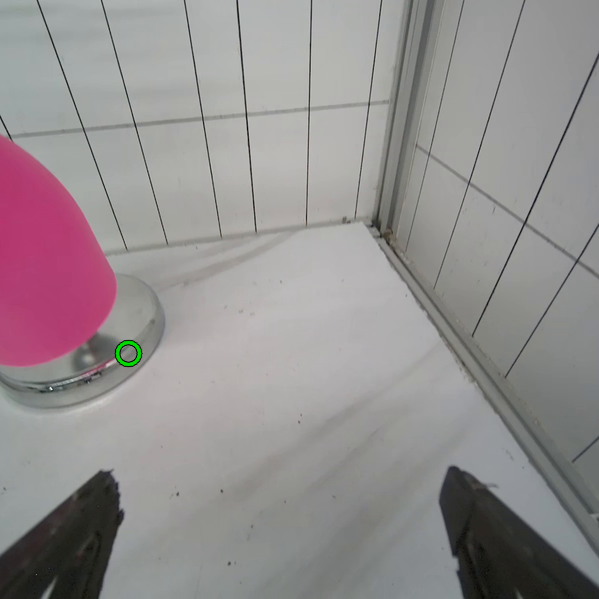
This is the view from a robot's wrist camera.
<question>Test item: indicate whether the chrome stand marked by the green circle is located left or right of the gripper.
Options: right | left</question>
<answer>left</answer>
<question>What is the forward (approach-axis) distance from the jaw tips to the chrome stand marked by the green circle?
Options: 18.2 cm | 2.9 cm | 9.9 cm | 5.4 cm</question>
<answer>18.2 cm</answer>
